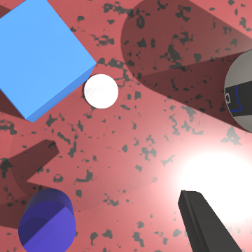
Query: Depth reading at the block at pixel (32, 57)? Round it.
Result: roughly 14 cm
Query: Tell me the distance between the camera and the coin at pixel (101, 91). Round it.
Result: roughly 20 cm
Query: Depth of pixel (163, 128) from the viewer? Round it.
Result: roughly 21 cm
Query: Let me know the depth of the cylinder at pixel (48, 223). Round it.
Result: roughly 15 cm
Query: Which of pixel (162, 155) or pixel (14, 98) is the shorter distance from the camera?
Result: pixel (14, 98)
